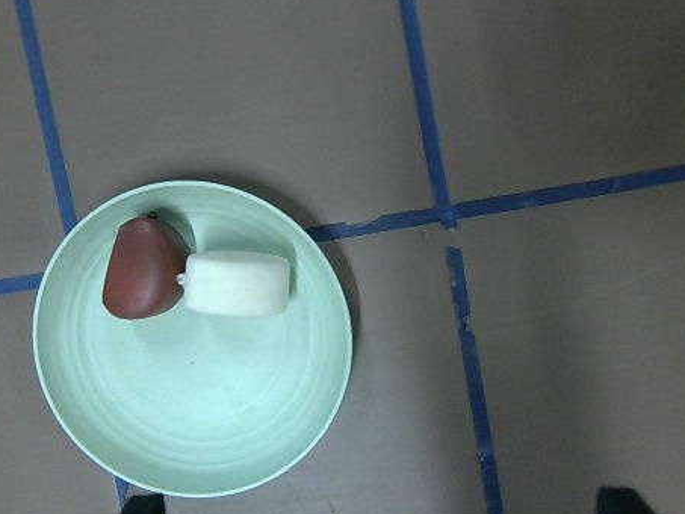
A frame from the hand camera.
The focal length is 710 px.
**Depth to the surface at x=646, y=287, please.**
452 millimeters

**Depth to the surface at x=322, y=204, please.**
453 millimeters

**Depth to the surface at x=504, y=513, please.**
482 millimeters

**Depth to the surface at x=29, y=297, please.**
471 millimeters

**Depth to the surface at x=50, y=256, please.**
465 millimeters

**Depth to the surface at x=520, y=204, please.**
446 millimeters

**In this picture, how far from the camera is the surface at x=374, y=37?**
436 millimeters

